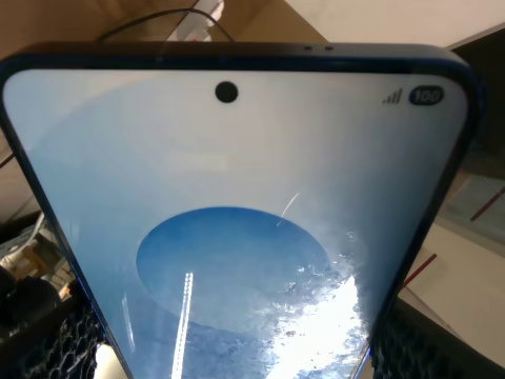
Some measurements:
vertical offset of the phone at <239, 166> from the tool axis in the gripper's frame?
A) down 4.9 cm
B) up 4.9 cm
B

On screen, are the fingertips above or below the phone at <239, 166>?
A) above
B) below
B

